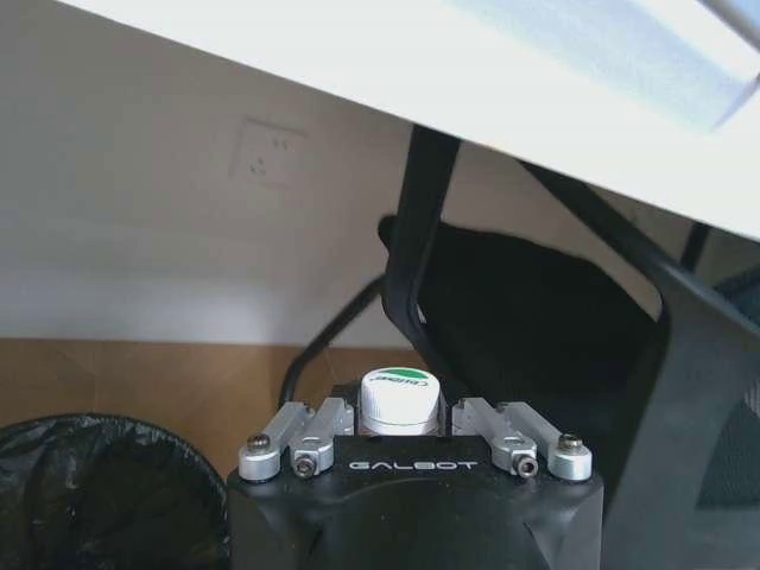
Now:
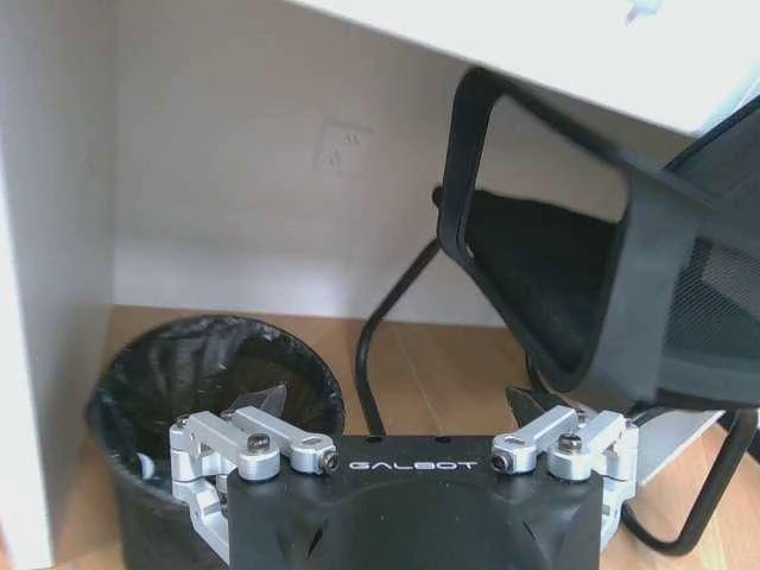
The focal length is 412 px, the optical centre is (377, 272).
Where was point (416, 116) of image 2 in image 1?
[364, 121]
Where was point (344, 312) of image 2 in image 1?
[270, 339]
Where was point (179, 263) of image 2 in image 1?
[45, 286]
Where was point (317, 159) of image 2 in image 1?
[235, 166]
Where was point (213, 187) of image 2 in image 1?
[87, 193]
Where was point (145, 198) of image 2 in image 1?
out of view
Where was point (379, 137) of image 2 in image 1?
[317, 142]
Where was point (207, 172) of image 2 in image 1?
[77, 174]
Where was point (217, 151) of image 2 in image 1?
[91, 147]
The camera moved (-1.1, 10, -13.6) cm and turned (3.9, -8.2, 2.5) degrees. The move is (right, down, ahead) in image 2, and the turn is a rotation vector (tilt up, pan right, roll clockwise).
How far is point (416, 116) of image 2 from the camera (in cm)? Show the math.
Same point in image 1: (364, 121)
Lens distortion: small
Corrected for the turn = (364, 121) rotated by (-3.9, 8.2, -2.5) degrees = (417, 151)
Disparity in y = 151 - 116 = 35 px
Pixels from centre = 151 - 272 = -121 px
Depth = (focal length × move down - pixels from centre × move ahead) / disparity = (412 × 10 - (-121) × (-13.6)) / 35 = (4120 - 1645.6) / 35 = 2474.4 / 35 = 70.7 cm
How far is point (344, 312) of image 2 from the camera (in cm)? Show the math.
Same point in image 1: (270, 339)
Lens distortion: small
Corrected for the turn = (270, 339) rotated by (-3.9, 8.2, -2.5) degrees = (334, 369)
Disparity in y = 369 - 312 = 57 px
Pixels from centre = 369 - 272 = 97 px
Depth = (focal length × move down - pixels from centre × move ahead) / disparity = (412 × 10 - 97 × (-13.6)) / 57 = (4120 - (-1319.2)) / 57 = 5439.2 / 57 = 95.4 cm
